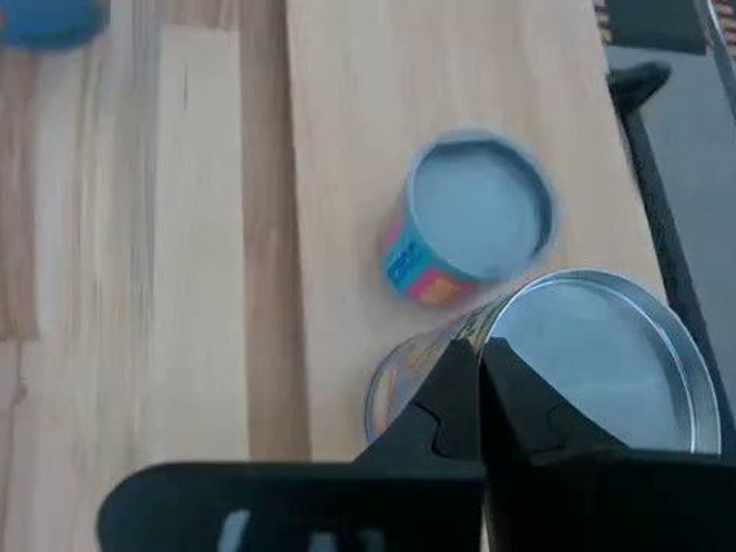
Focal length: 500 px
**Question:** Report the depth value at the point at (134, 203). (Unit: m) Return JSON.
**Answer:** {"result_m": 0.267}

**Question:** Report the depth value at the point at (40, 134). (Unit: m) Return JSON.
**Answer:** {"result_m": 0.269}

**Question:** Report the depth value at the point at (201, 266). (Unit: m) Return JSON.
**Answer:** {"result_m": 0.264}

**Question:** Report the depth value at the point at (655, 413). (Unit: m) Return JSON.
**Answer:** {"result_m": 0.111}

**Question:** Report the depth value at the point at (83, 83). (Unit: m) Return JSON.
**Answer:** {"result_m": 0.281}

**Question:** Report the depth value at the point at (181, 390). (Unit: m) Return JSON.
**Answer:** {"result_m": 0.245}

